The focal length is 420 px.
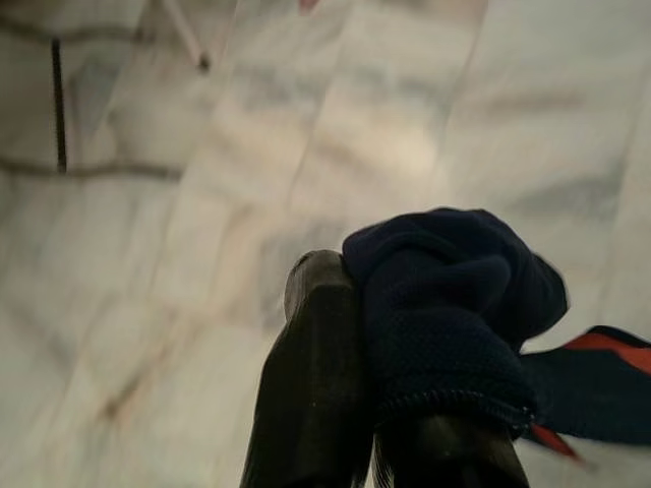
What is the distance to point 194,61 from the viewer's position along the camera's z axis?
41.65 inches

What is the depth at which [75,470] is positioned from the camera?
0.791 meters

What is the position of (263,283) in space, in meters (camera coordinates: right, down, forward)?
(-0.130, 0.079, 0.814)

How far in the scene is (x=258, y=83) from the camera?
98.0 cm

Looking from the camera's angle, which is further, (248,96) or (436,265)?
(248,96)

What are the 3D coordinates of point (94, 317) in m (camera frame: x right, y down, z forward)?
(-0.503, 0.159, 0.874)

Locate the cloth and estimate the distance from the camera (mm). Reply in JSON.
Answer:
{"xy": [448, 306], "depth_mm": 65}

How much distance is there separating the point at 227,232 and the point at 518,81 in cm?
67.7

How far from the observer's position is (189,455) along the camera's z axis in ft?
2.473

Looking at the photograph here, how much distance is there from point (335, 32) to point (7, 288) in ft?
3.189

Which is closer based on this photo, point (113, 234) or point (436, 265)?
point (436, 265)

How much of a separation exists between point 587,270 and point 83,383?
97.4 cm

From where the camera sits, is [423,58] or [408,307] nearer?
[408,307]

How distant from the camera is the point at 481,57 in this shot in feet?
2.855

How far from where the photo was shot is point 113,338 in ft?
2.789

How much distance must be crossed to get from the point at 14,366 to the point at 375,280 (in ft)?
3.575

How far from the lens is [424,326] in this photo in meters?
0.060

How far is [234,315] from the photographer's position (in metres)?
0.808
